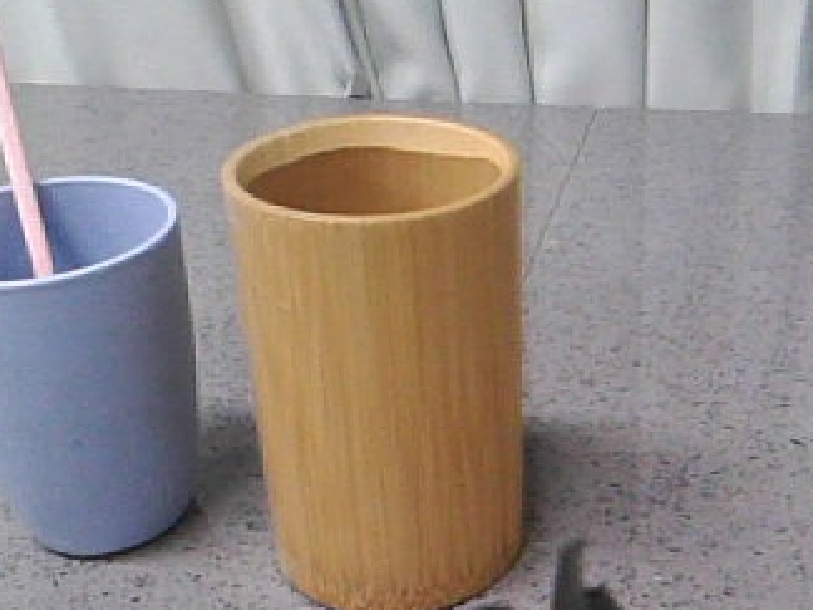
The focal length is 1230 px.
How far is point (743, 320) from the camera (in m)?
0.530
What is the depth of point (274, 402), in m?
0.348
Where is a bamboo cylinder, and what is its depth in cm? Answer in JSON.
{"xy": [370, 222], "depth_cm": 30.9}
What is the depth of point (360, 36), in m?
0.784
